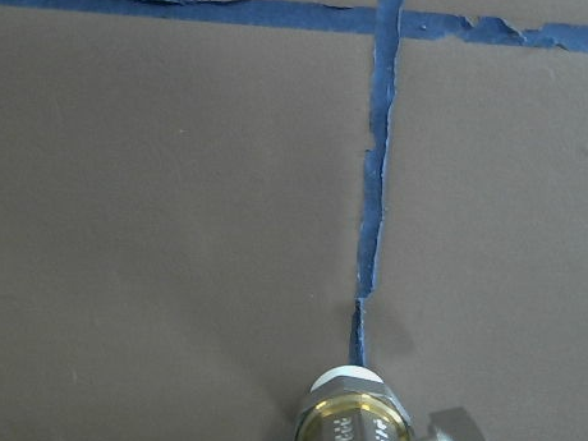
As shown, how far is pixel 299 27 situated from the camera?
22.4 centimetres

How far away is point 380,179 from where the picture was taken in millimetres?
227

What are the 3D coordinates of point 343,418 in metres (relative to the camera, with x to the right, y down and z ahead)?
(0.016, 0.063, 0.187)

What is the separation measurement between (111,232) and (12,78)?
0.223 feet

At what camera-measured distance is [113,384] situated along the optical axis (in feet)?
0.773

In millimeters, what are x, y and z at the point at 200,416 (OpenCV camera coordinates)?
(-37, 77, 235)

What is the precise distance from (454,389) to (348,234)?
0.074 m

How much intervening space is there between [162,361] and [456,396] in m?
0.116

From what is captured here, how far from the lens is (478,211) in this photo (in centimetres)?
22.7

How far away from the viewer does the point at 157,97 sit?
22.8 cm

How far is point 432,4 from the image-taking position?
0.222 metres

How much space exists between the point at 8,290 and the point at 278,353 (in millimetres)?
107

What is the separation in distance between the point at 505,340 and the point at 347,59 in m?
0.125

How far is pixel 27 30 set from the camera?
0.227 meters

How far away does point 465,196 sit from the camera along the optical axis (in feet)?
0.743

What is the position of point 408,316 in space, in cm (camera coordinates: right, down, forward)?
(4.5, 3.7, 23.0)

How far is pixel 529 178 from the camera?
0.739 ft

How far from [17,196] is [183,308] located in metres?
0.076
